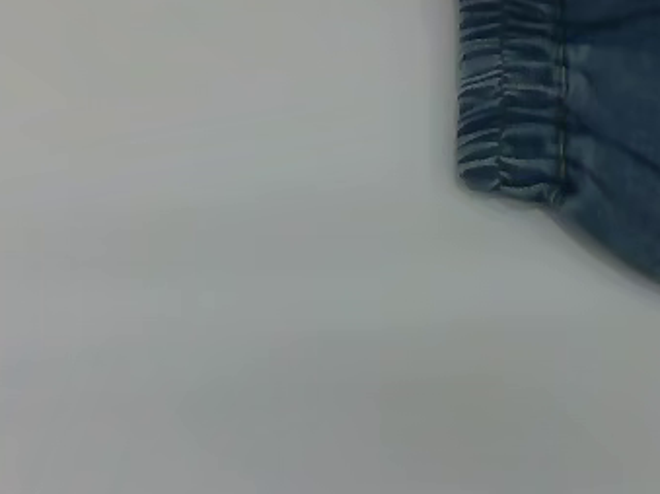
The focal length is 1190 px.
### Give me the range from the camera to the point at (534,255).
44.7 centimetres

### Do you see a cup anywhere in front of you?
No, there's no cup.

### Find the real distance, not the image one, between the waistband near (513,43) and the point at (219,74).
12.7 centimetres

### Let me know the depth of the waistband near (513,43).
46.1 centimetres

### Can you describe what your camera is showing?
A blue denim garment with a gathered, elasticated edge lies partly in view at the upper right of a plain, pale surface.

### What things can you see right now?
Part of a blue denim garment and a plain whitish-grey surface.

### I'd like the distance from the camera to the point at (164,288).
45.8 centimetres

